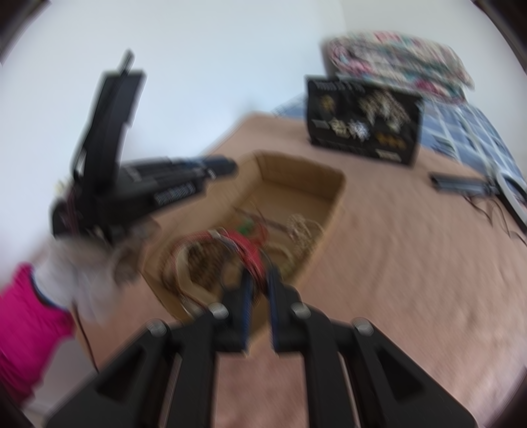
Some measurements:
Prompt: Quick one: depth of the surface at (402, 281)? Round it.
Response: 8 inches.

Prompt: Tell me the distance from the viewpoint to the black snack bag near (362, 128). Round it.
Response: 13 inches.

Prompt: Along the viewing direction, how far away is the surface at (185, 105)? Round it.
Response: 16 inches.

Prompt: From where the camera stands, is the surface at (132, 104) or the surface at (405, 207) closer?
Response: The surface at (132, 104).

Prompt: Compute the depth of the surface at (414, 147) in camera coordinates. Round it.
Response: 11 inches.

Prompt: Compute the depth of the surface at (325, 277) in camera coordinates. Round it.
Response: 9 inches.

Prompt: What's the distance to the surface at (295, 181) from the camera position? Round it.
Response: 13 inches.

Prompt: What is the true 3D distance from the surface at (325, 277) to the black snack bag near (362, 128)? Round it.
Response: 11 inches.

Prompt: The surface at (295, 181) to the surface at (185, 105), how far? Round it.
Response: 13 inches.

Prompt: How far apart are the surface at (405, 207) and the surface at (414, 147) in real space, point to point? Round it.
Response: 5 inches.

